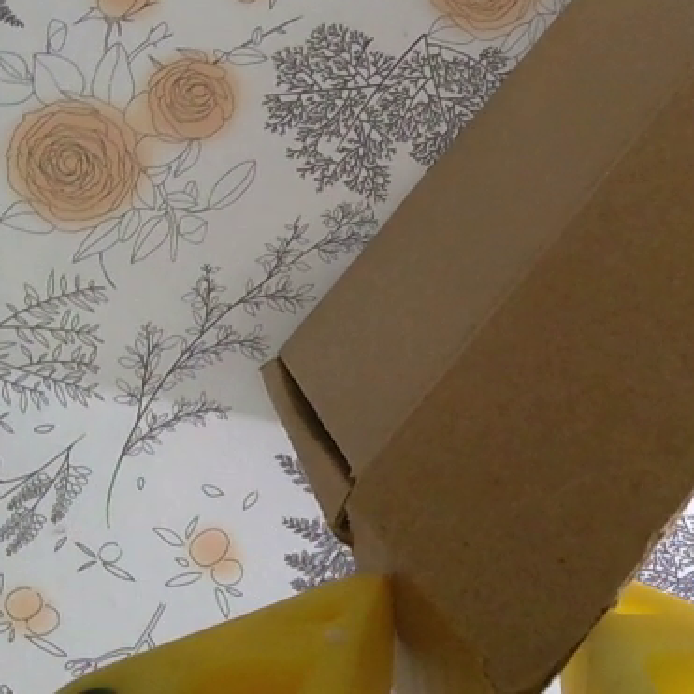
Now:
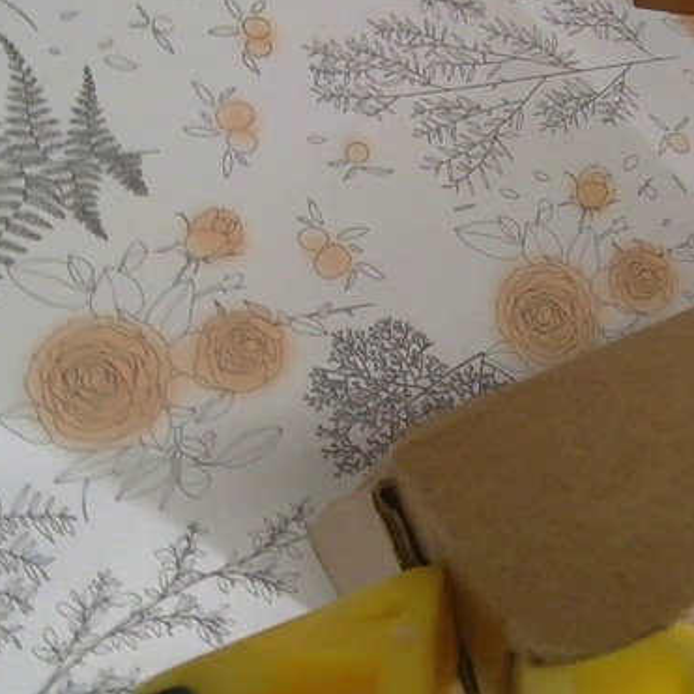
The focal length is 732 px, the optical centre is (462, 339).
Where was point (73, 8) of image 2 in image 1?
out of view
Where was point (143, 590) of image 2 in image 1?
[184, 330]
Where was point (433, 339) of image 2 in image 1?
[371, 34]
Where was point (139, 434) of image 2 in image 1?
[128, 201]
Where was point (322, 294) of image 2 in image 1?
[249, 20]
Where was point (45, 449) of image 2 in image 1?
[53, 236]
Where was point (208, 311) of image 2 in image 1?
[146, 69]
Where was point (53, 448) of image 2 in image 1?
[58, 233]
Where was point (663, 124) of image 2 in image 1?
out of view
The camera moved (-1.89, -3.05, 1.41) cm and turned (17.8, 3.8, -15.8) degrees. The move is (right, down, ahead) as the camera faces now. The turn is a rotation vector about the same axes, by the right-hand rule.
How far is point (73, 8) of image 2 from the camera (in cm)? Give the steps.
Same point in image 1: out of view, so can't triangulate
Estimated depth ≈ 24.5 cm
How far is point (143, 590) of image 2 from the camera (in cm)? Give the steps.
Same point in image 1: (184, 330)
Lens distortion: small
Corrected for the turn = (184, 330) rotated by (-17.8, -3.8, 15.8) degrees = (100, 475)
Disparity in y = 475 - 590 = -115 px
Pixels from centre = 475 - 339 = 136 px
Depth = (focal length * move down - pixels from centre * move ahead) / disparity = (732 * (-3.05) - 136 * 1.41) / (-115) = (-2232.6 - 191.76) / (-115) = -2424.36 / (-115) = 21.1 cm
